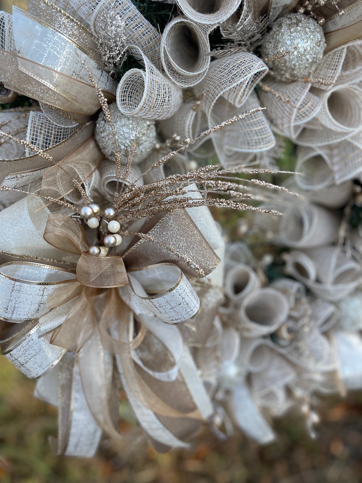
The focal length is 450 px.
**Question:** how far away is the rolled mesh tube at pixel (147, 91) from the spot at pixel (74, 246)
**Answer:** Approx. 0.187 m

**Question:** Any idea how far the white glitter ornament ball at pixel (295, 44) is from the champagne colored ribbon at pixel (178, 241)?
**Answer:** Approx. 0.266 m

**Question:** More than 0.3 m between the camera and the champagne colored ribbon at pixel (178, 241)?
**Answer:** Yep

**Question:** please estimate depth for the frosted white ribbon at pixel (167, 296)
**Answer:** Approx. 0.472 m

